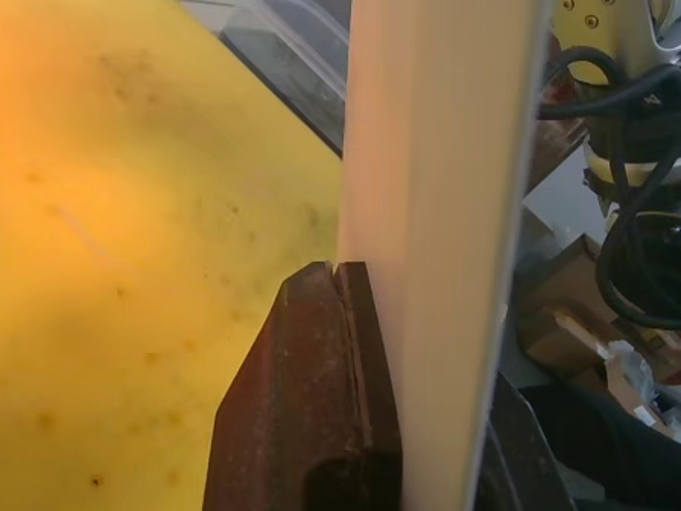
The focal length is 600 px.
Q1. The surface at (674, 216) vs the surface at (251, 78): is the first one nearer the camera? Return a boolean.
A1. true

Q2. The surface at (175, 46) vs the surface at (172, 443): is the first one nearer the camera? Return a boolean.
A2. false

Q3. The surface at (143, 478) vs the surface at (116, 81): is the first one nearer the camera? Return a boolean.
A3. true

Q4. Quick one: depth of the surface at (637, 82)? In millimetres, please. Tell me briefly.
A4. Measured from the camera, the surface at (637, 82) is 241mm away.

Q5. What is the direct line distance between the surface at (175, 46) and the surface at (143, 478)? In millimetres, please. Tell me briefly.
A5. A string stretched from the surface at (175, 46) to the surface at (143, 478) would measure 309mm.

